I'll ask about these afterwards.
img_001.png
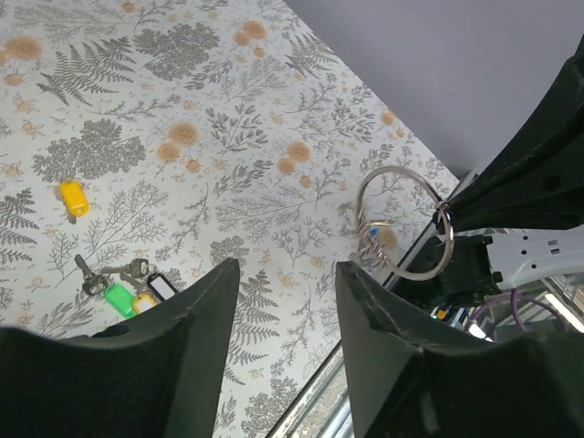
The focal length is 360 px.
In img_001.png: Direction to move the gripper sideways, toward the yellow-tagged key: left.
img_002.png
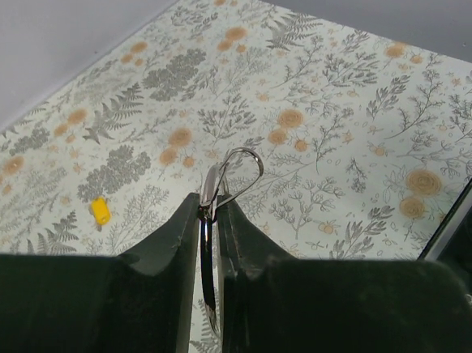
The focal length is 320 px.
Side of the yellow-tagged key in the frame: left.
